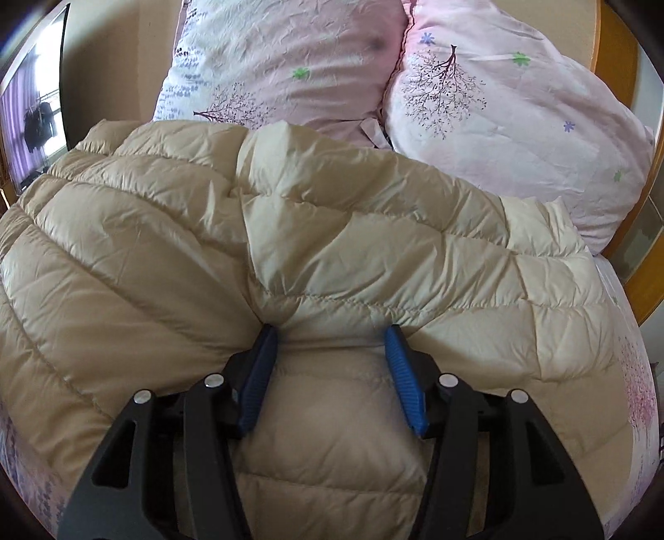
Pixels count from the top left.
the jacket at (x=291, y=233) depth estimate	4 in
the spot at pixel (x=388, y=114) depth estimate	13 in
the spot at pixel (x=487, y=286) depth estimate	4 in
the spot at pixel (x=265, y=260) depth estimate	4 in
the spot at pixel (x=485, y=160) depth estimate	11 in
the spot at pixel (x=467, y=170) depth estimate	12 in
